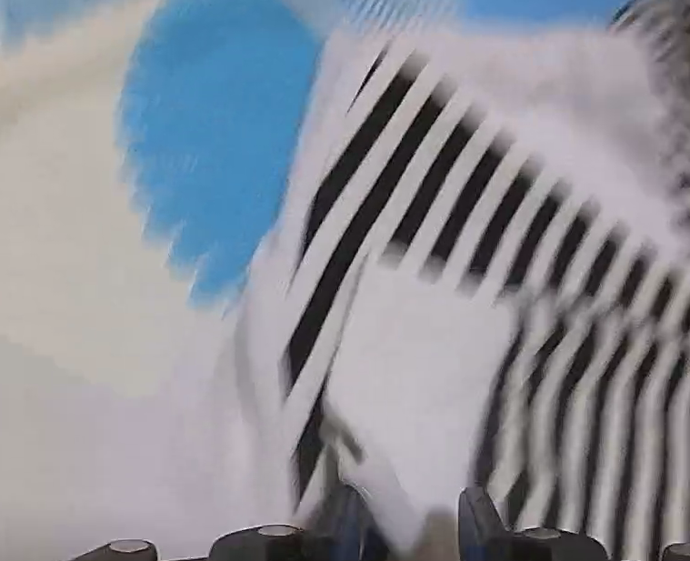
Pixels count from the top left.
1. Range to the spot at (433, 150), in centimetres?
27.0 cm.
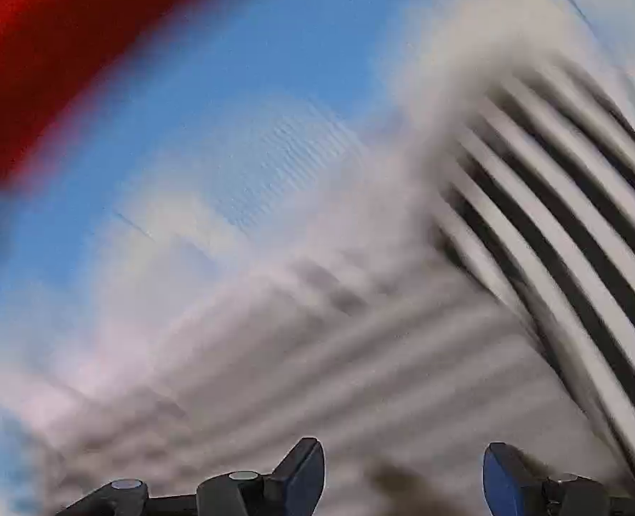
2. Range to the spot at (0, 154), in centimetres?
68.5 cm.
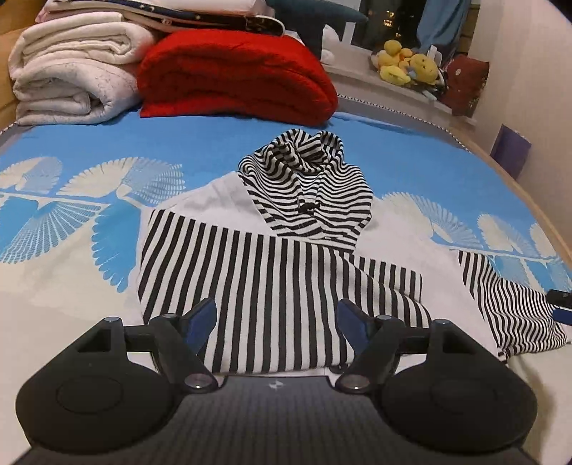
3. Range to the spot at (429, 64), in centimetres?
103.8 cm.
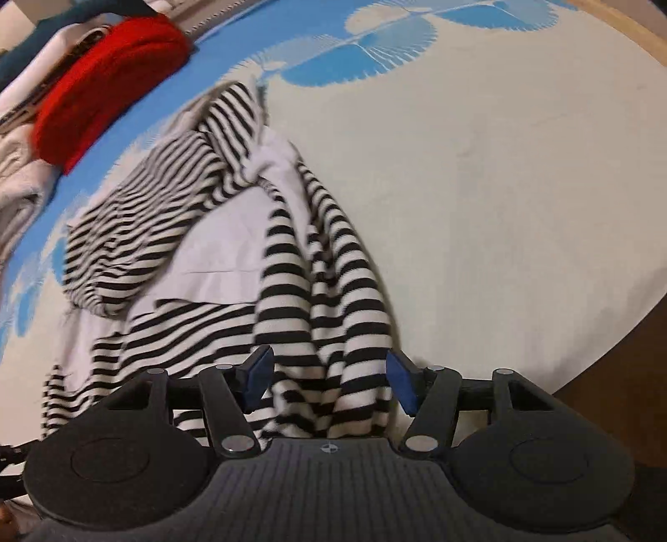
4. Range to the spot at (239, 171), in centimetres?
31.6 cm.
